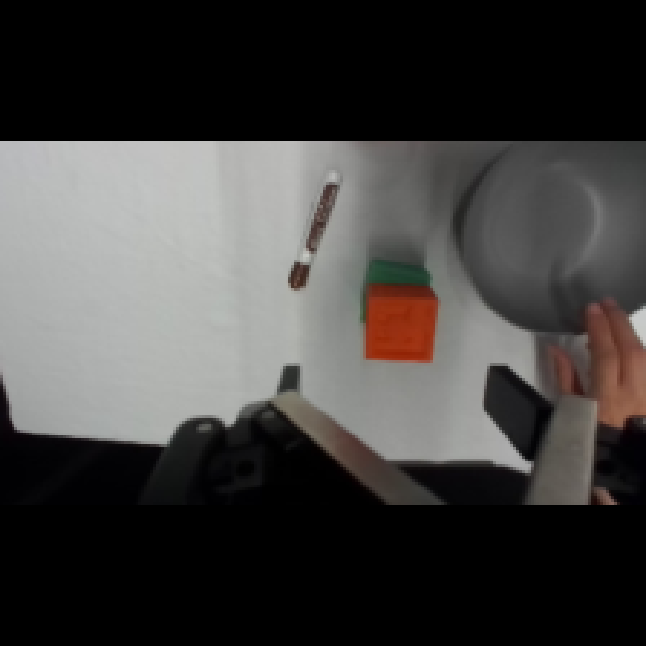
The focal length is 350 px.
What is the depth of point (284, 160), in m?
0.35
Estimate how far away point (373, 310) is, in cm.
29.2
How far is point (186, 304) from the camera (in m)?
0.41
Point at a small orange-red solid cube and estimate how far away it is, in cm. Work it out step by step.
Location: (402, 318)
Edge pixels: (367, 324), (434, 324)
Size in the image = 434 - 367 = 67 px
Physical size ≈ 5.4 cm
Distance = focal length * physical size / size in the image = 350 * 5.4 / 67 = 28.2 cm
